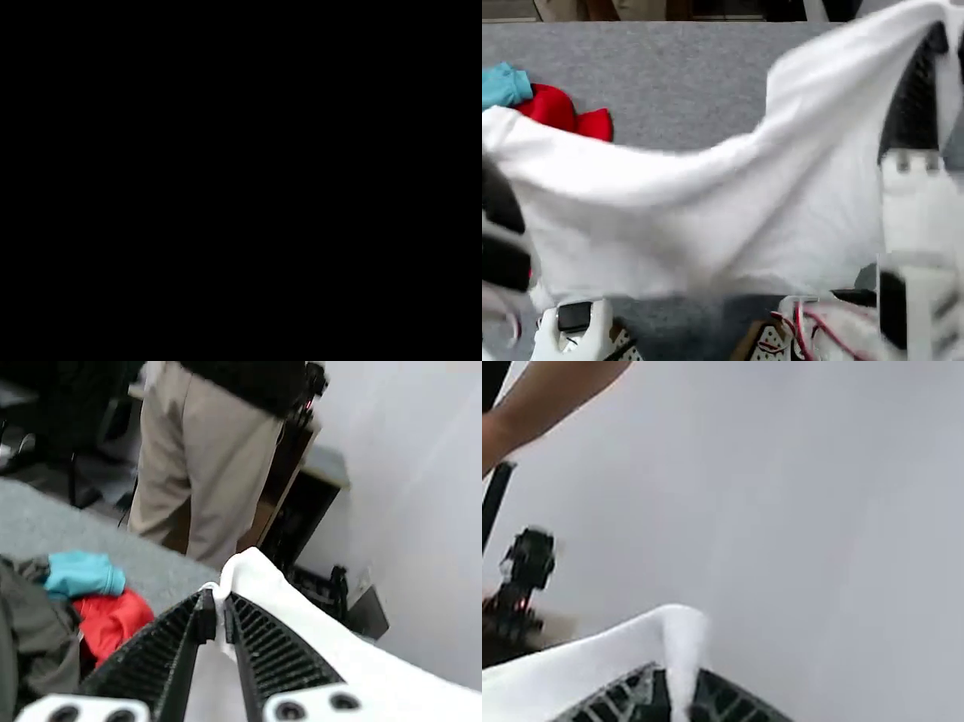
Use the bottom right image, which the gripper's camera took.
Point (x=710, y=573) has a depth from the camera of 1.84 m.
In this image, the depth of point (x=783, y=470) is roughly 1.73 m.
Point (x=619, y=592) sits 1.73 m from the camera.
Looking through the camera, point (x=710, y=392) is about 1.80 m away.
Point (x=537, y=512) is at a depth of 1.68 m.
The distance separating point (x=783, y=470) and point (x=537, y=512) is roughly 0.59 m.
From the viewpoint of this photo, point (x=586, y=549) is 1.71 m away.
